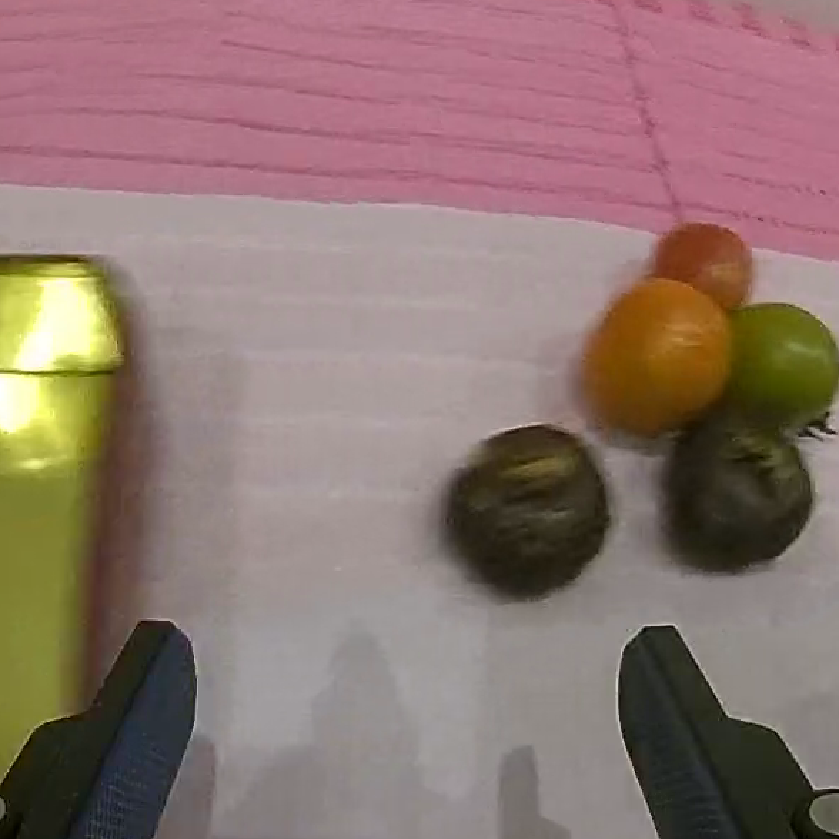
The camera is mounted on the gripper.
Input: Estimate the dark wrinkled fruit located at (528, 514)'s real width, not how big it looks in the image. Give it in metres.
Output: 0.036
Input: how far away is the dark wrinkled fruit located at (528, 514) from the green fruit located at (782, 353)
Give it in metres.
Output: 0.082
